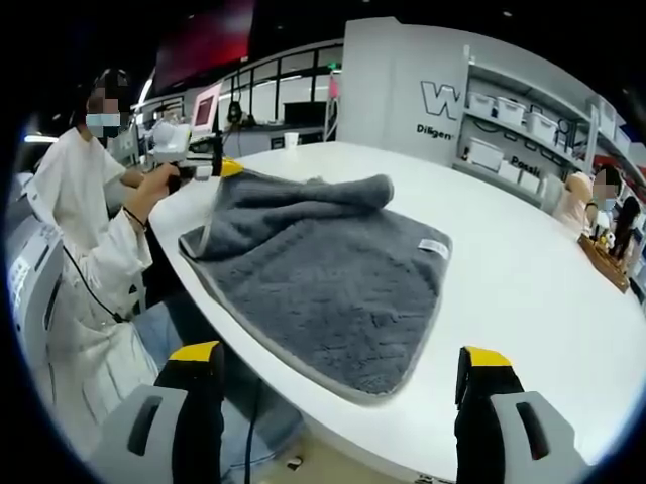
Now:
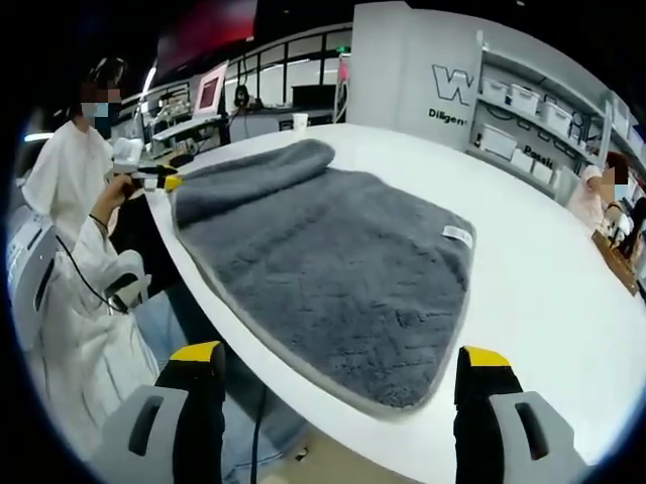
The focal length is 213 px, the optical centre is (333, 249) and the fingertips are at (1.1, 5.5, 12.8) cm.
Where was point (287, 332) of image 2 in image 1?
[278, 331]
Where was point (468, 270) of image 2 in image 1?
[441, 278]
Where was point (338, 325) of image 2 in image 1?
[321, 325]
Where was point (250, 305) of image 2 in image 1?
[246, 309]
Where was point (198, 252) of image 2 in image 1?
[200, 264]
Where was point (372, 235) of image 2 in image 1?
[354, 249]
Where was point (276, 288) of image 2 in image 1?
[268, 296]
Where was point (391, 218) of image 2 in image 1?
[371, 234]
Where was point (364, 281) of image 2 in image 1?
[345, 289]
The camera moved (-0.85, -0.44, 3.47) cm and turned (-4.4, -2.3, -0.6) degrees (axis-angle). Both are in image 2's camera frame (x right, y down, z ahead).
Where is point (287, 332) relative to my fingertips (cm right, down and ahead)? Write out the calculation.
Match in image 1: (278, 331)
Lens distortion: small
Without the rotation = (278, 331) rotated by (4.4, 2.3, 0.6) degrees = (288, 312)
Disparity in y = 312 - 332 = -20 px
Pixels from centre = 312 - 249 = 63 px
Depth = (focal length · move down - pixels from centre · move ahead) / disparity = (213 · (-0.44) - 63 · 3.47) / (-20) = (-93.72 - 218.61) / (-20) = -312.33 / (-20) = 15.6 cm
Right of the camera ≈ -3.7 cm
Down from the camera ≈ 6.5 cm
From the fingertips = (right, down, depth) - fingertips = (-3.7, 6.5, 15.6) - (1.1, 5.5, 12.8) = (-4.8, 1.0, 2.8) cm
Between the fingers? no
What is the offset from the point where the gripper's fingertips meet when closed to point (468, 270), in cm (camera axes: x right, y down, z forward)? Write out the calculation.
Match in image 1: (441, 278)
Lens distortion: too large to triangulate
Depth by eye ≈ 22.0 cm
Right of the camera ≈ 16.3 cm
Down from the camera ≈ 2.5 cm
From the fingertips = (right, down, depth) - fingertips = (16.3, 2.5, 22.0) - (1.1, 5.5, 12.8) = (15.2, -3.0, 9.2) cm
Between the fingers? no
